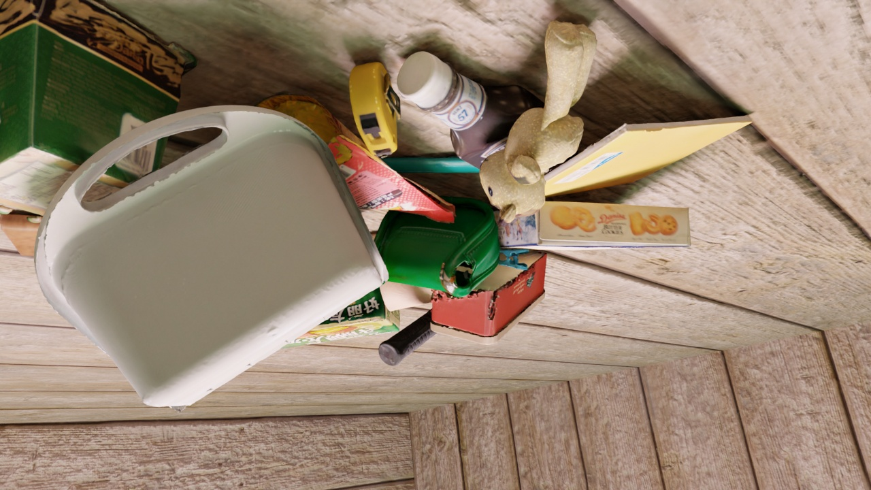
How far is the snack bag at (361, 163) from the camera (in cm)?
55.6
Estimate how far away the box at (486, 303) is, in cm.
74.6
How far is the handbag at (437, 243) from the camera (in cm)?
64.6
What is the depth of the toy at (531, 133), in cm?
46.2
